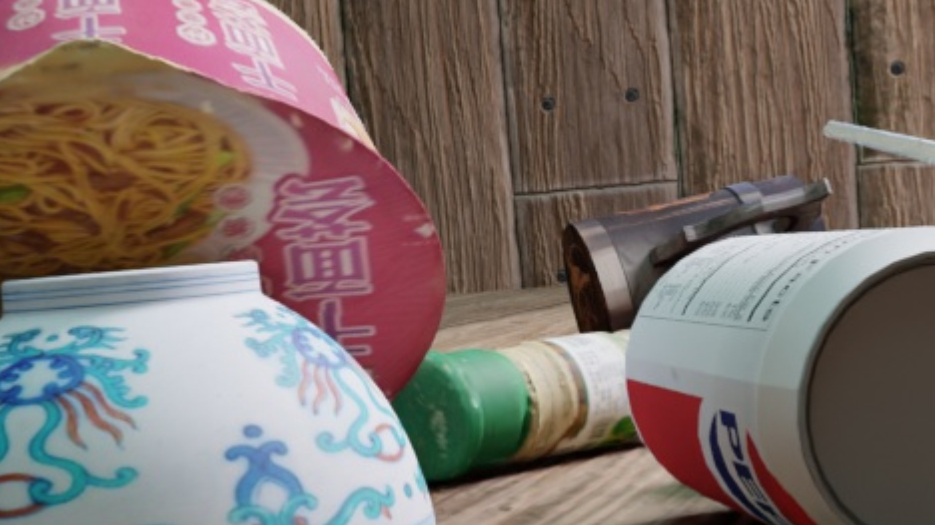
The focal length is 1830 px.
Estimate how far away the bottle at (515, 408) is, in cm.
60.8
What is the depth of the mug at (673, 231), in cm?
83.3
